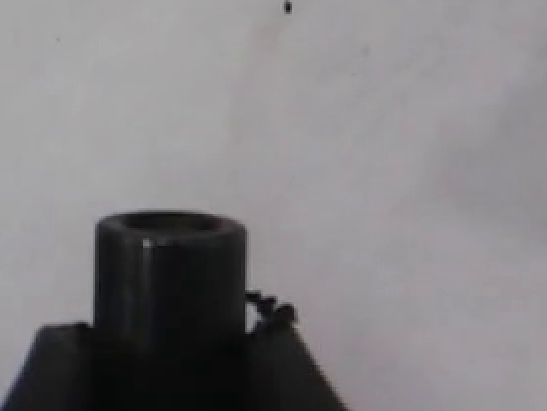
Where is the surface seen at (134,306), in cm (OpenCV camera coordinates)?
(-1.5, 1.1, 10.7)

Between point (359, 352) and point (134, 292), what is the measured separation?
204 millimetres

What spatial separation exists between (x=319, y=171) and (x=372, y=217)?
21mm

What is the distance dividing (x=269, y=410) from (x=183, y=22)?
0.657ft

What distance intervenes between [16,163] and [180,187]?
5.0 cm

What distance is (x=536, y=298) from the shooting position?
0.990 feet

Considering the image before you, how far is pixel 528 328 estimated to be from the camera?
304mm

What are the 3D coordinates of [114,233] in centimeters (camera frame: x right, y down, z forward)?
(-1.8, 0.3, 10.9)

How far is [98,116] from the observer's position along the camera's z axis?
287mm

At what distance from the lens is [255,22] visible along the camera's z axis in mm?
282

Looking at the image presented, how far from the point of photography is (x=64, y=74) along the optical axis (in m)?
0.284

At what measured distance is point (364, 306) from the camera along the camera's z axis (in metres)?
0.301

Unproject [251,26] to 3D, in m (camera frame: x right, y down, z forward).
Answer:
(-0.006, -0.052, 0.282)

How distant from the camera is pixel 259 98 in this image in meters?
0.287

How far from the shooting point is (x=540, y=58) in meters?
0.286

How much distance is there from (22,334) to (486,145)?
0.150 m

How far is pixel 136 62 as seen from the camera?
28.4 cm

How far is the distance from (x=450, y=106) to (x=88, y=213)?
0.112m
